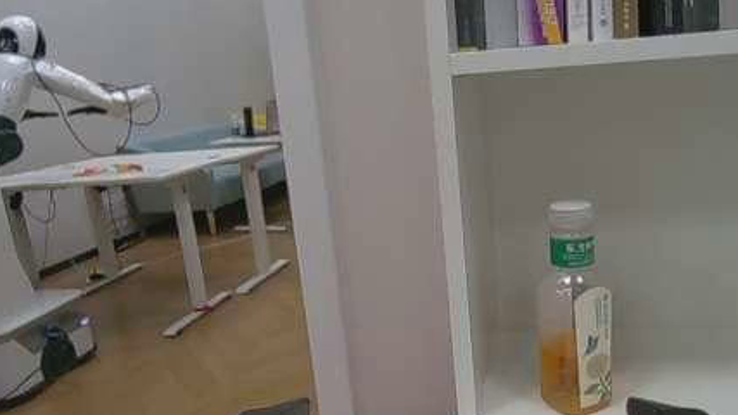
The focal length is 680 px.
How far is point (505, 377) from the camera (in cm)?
72.8
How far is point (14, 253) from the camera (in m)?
2.521
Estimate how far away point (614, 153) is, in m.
0.782
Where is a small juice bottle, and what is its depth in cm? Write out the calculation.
Location: (572, 305)
Edge pixels: (538, 308), (610, 308)
Span in pixels = 610 − 538 = 72 px
True span ≈ 6.6 cm
Depth = focal length × true span ÷ span in pixels = 680 × 6.6 ÷ 72 = 62.3 cm
